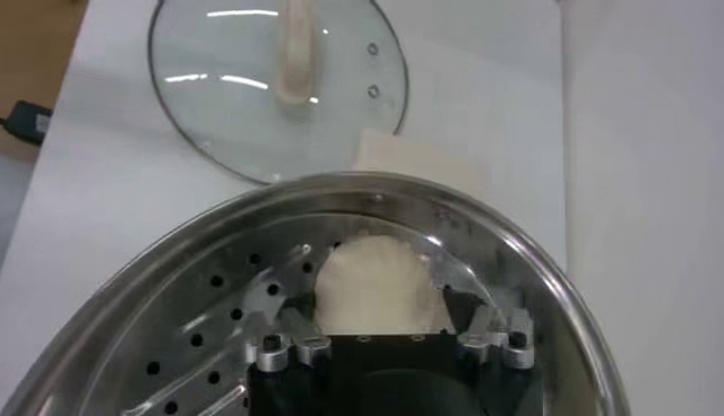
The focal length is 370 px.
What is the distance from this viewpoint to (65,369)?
18.1 cm

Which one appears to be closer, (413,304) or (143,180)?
(413,304)

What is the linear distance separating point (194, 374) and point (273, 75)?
1.032ft

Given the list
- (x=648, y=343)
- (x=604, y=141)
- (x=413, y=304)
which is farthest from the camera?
(x=604, y=141)

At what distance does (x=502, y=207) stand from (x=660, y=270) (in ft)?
0.576

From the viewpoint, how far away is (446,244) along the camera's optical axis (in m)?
0.256

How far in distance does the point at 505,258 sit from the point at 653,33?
0.408 meters

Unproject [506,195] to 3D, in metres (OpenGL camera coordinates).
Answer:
(0.182, 0.026, -0.479)

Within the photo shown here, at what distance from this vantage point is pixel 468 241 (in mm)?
250

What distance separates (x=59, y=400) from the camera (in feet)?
0.602

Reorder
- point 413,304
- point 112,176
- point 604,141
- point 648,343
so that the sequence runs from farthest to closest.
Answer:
point 604,141
point 648,343
point 112,176
point 413,304

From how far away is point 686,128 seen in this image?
394 mm

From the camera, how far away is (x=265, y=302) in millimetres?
246

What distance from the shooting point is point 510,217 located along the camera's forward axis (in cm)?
47.4

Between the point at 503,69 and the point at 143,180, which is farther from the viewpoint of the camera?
the point at 503,69

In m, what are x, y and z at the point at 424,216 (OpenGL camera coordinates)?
(0.040, -0.001, -0.250)

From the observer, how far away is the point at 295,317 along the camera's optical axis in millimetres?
177

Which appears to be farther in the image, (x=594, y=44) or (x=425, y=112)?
(x=594, y=44)

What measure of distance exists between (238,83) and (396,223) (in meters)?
0.261

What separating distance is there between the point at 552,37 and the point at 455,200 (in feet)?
1.559

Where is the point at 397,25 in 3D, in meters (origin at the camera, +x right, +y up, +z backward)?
(0.043, 0.246, -0.482)

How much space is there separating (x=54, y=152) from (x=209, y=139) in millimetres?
134

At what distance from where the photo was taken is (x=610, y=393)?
210 millimetres
